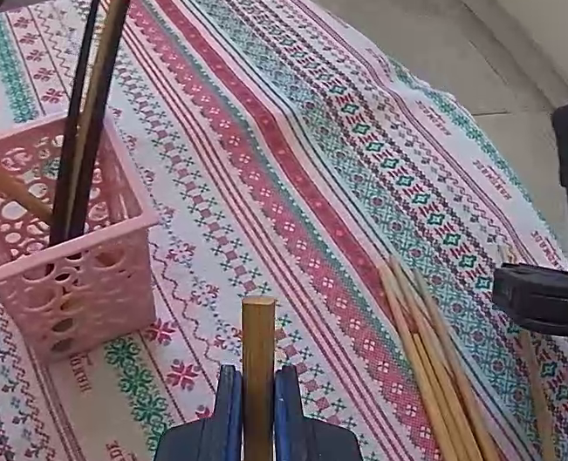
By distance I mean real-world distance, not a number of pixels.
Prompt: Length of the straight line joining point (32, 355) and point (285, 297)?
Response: 0.142 metres or so.

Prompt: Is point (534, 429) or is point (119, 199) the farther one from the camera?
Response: Point (534, 429) sits farther back.

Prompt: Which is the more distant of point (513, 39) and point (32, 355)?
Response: My answer is point (513, 39).

